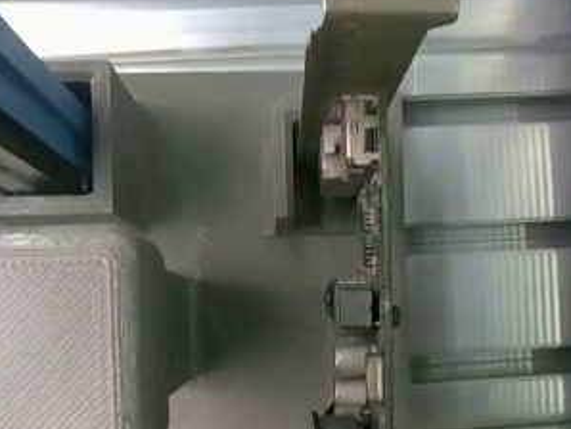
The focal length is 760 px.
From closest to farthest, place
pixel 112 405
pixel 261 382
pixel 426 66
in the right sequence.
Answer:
1. pixel 112 405
2. pixel 261 382
3. pixel 426 66

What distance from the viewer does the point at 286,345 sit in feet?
0.731

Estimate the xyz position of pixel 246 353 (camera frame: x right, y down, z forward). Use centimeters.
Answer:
(-1.2, 4.2, 22.2)

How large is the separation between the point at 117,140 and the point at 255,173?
0.049 m

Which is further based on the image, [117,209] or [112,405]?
[117,209]

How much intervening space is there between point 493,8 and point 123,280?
0.627 feet

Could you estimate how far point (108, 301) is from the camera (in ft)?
0.283

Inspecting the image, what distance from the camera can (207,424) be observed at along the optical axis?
0.220m

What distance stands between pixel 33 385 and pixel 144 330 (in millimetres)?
14

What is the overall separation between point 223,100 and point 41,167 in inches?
3.31

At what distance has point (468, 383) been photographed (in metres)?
0.229

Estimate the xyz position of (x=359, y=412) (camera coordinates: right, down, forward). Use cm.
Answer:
(1.4, 3.9, 14.5)

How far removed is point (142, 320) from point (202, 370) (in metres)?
0.137

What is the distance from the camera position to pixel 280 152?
21.8 centimetres

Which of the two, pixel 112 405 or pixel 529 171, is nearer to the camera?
pixel 112 405

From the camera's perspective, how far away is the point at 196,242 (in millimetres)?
227

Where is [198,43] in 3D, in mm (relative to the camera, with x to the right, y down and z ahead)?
(-27, -52, 242)

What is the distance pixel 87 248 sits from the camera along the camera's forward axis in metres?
0.087

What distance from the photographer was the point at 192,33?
9.53 inches

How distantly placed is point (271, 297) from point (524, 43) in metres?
0.113

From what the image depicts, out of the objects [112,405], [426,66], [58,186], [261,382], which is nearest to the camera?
[112,405]

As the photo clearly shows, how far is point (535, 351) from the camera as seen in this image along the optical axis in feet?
0.753
